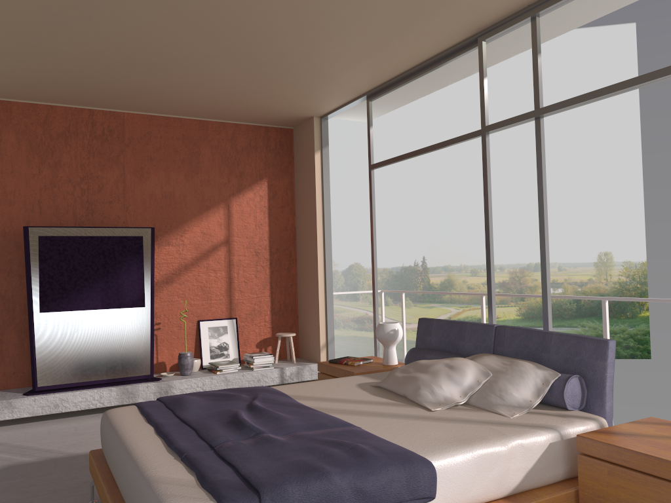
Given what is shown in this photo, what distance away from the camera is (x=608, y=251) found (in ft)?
72.1

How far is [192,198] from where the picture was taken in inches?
263

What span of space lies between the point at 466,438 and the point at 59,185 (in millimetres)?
5058

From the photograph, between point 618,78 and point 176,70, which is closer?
point 176,70

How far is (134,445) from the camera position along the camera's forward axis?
2698 millimetres

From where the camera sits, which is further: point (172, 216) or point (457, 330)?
point (172, 216)

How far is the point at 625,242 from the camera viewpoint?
21878mm

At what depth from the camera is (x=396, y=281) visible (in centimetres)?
2348

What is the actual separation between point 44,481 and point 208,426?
180 cm

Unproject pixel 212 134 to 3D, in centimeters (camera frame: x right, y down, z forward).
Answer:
(-144, -137, 682)

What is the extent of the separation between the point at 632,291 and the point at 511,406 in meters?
21.3

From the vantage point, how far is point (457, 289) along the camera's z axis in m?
23.0

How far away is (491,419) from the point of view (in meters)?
2.95

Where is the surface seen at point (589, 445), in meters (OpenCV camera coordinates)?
(1.14, 0.87, 2.61)

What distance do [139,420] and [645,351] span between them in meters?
22.6

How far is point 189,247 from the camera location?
6632mm

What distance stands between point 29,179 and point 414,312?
61.6 feet

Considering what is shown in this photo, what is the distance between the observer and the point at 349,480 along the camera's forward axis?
85.5 inches

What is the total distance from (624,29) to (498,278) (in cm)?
1057

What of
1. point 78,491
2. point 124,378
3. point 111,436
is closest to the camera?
point 111,436

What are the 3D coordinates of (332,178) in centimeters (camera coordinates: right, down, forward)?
(-12, -303, 2408)

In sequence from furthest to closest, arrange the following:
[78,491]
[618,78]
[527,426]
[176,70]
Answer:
1. [618,78]
2. [176,70]
3. [78,491]
4. [527,426]

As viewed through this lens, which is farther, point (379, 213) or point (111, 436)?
point (379, 213)
